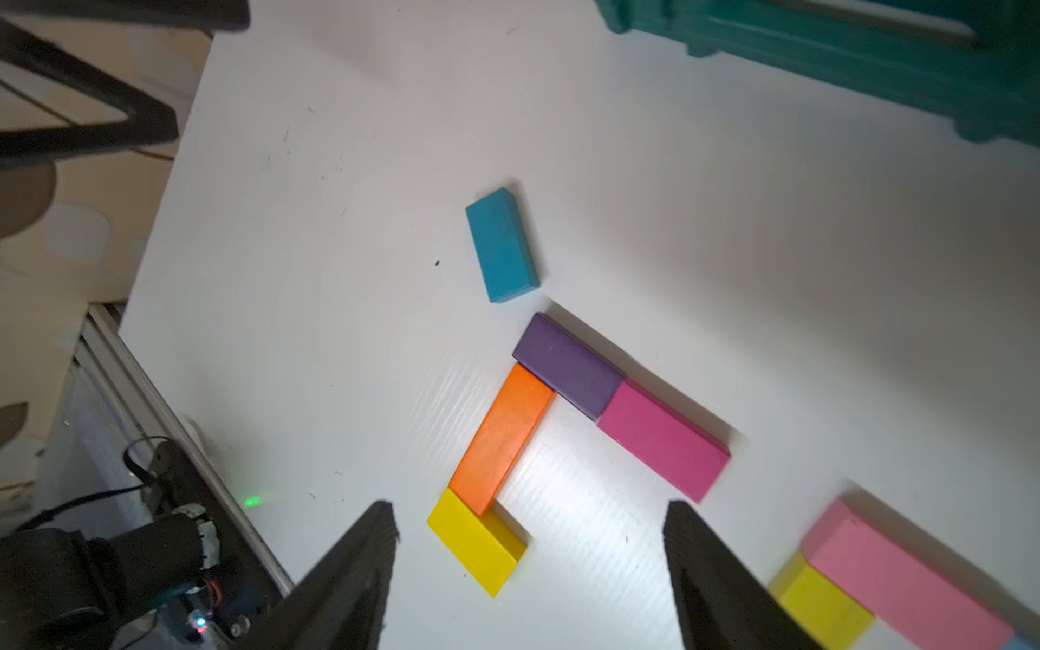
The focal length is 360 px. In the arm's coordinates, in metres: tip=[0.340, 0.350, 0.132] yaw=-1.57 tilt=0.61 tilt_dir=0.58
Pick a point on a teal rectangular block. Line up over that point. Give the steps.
Teal rectangular block: pixel (496, 226)
Going straight down, the gripper lands at: (598, 427)
Offset right in the picture ≈ -0.057 m
Offset up in the picture ≈ 0.109 m
Picture right, in the arm's axes = (cos(yaw), sin(yaw)) = (cos(-1.57), sin(-1.57)) = (0.001, -1.000)
Picture up, in the arm's axes = (-sin(yaw), cos(yaw)) = (1.000, 0.001)
Move = offset right × picture right + offset up × picture up = -0.057 × (0.001, -1.000) + 0.109 × (1.000, 0.001) = (0.109, 0.057) m
Goal = tip + move = (0.340, 0.350) + (0.109, 0.057) = (0.449, 0.407) m
Distance to move = √(0.109² + 0.057²) = 0.123 m
Lined up before moving (within 0.02 m)? 0.123 ≥ 0.02, so no
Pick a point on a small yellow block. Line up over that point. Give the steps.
Small yellow block: pixel (482, 543)
Going straight down, the gripper lands at: (598, 427)
Offset right in the picture ≈ -0.068 m
Offset up in the picture ≈ -0.069 m
Picture right, in the arm's axes = (cos(yaw), sin(yaw)) = (cos(-1.57), sin(-1.57)) = (0.001, -1.000)
Picture up, in the arm's axes = (-sin(yaw), cos(yaw)) = (1.000, 0.001)
Move = offset right × picture right + offset up × picture up = -0.068 × (0.001, -1.000) + (-0.069) × (1.000, 0.001) = (-0.069, 0.068) m
Goal = tip + move = (0.340, 0.350) + (-0.069, 0.068) = (0.271, 0.418) m
Distance to move = √((-0.069)² + 0.068²) = 0.097 m
Lined up before moving (within 0.02 m)? 0.097 ≥ 0.02, so no
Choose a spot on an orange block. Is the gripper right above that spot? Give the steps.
Orange block: pixel (525, 396)
Going straight down, the gripper lands at: (598, 427)
Offset right in the picture ≈ -0.040 m
Offset up in the picture ≈ 0.016 m
Picture right, in the arm's axes = (cos(yaw), sin(yaw)) = (cos(-1.57), sin(-1.57)) = (0.001, -1.000)
Picture up, in the arm's axes = (-sin(yaw), cos(yaw)) = (1.000, 0.001)
Move = offset right × picture right + offset up × picture up = -0.040 × (0.001, -1.000) + 0.016 × (1.000, 0.001) = (0.016, 0.040) m
Goal = tip + move = (0.340, 0.350) + (0.016, 0.040) = (0.356, 0.390) m
Distance to move = √(0.016² + 0.040²) = 0.043 m
Lined up (within 0.02 m)? 0.043 ≥ 0.02, so no
